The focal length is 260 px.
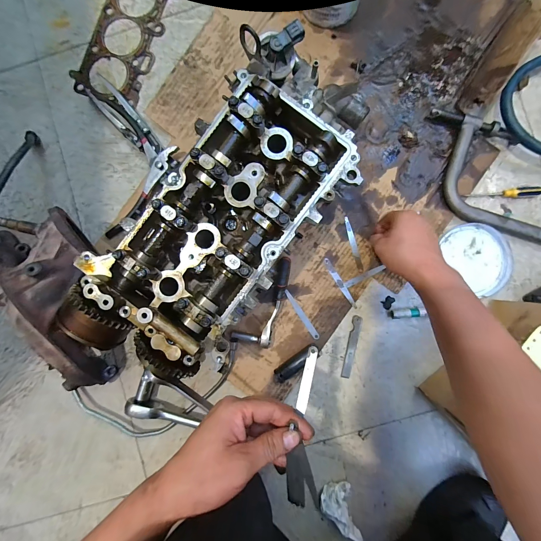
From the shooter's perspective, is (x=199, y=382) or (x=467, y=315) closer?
(x=467, y=315)

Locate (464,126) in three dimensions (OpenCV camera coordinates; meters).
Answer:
(0.321, -0.238, 0.429)

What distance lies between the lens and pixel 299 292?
44.2 cm

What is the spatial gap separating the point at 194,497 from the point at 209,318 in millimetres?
160

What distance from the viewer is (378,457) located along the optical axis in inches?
17.07

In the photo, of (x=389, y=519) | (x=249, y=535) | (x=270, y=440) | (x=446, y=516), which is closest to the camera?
(x=270, y=440)

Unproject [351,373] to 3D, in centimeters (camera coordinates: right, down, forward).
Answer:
(13.7, 17.4, 43.9)

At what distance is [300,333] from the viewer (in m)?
0.442

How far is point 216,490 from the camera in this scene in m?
0.207

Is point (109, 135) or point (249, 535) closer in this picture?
point (249, 535)

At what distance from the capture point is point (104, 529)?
0.705 ft

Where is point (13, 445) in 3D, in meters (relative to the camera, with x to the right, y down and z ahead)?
(-0.444, 0.302, 0.449)

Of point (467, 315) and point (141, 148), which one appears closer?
point (467, 315)

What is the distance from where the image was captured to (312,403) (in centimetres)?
43.1

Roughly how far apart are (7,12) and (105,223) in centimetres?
43.4

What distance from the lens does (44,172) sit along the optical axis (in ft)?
1.583

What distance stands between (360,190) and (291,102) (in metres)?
0.189

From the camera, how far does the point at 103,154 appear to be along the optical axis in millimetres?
477

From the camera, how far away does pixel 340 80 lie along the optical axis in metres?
0.460

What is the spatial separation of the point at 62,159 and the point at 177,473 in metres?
0.552

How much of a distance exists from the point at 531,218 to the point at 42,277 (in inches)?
29.64

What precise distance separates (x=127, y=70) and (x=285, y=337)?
0.566m

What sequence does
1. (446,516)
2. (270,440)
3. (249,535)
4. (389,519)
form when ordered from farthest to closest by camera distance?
(389,519) > (446,516) > (249,535) > (270,440)
